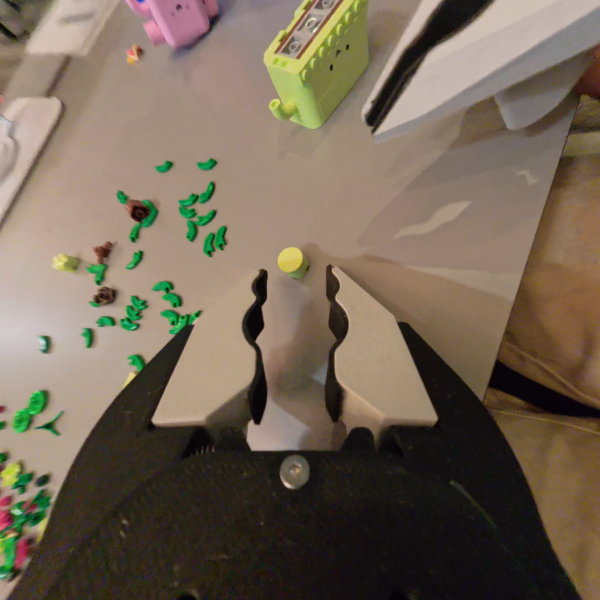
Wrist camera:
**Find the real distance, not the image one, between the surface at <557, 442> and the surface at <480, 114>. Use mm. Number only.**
222

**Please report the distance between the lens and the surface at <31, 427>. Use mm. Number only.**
209

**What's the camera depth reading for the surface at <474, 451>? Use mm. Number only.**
57

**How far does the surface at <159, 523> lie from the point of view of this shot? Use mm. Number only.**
43

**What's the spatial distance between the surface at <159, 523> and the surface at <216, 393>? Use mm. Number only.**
29

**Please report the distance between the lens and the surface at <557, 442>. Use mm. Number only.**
175

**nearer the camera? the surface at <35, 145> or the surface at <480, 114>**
surface at <480, 114>

